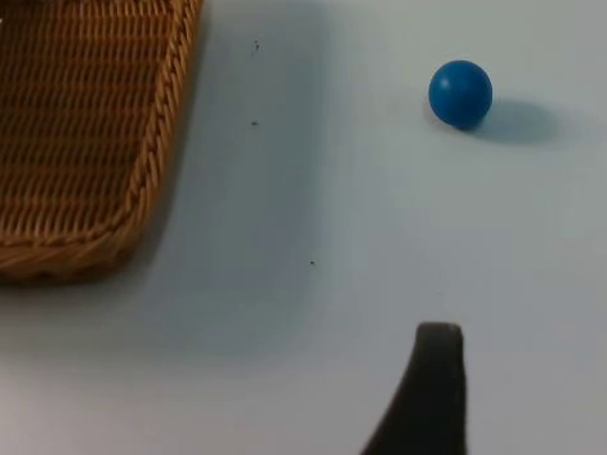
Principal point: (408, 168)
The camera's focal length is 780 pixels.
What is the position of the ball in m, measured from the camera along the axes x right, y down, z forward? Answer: [0.033, -0.049, 0.502]
